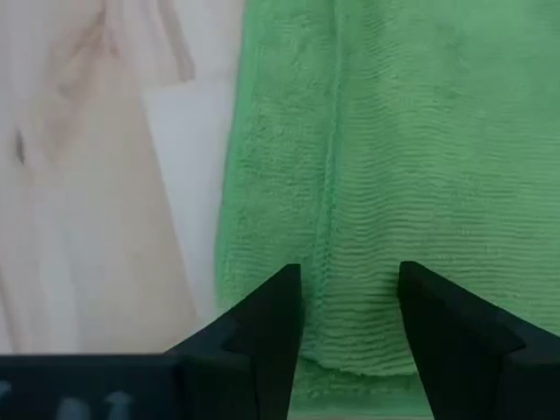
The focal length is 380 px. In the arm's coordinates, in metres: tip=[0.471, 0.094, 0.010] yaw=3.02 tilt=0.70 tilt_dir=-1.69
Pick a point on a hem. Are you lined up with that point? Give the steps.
Hem: pixel (344, 349)
Spot straight below the gripper: (348, 280)
Gap right in the image ~ -0.002 m
Gap up in the image ~ -0.019 m
Image right, in the arm's axes = (cos(yaw), sin(yaw)) = (cos(3.02), sin(3.02)) = (-0.993, 0.121)
Image up, in the arm's axes = (-sin(yaw), cos(yaw)) = (-0.121, -0.993)
Move = gap right * image right + gap up * image up = -0.002 * (-0.993, 0.121) + (-0.019) * (-0.121, -0.993) = (0.004, 0.019) m
Goal = tip + move = (0.471, 0.094) + (0.004, 0.019) = (0.475, 0.113) m
Distance to move = sqrt(0.004**2 + 0.019**2) = 0.019 m
Lined up (within 0.02 m)? 0.019 < 0.02, so yes
